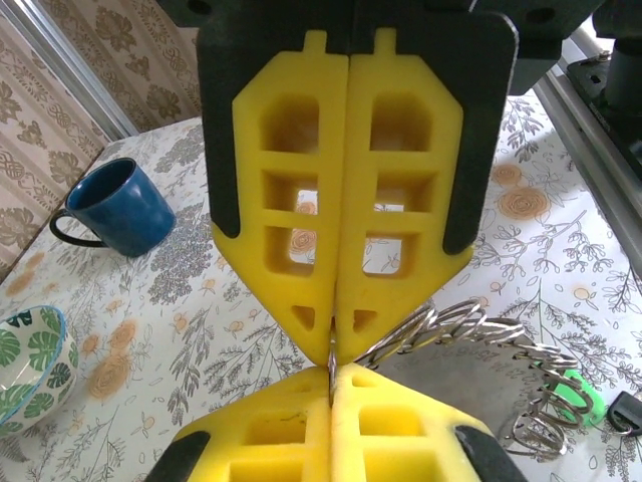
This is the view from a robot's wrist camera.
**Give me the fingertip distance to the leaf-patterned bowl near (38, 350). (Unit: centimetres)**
Estimated at 40.9 cm.

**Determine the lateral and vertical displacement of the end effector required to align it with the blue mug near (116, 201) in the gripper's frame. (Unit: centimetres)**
The in-plane displacement from the gripper axis to the blue mug near (116, 201) amounts to 22.2 cm to the left and 6.8 cm down.

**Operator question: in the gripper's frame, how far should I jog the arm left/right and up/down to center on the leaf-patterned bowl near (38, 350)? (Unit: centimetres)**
Go 28.4 cm to the left and 19.1 cm down.

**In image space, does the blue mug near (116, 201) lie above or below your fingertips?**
In the photo, the blue mug near (116, 201) is above the fingertips.

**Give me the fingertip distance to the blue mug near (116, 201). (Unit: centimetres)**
Estimated at 39.2 cm.

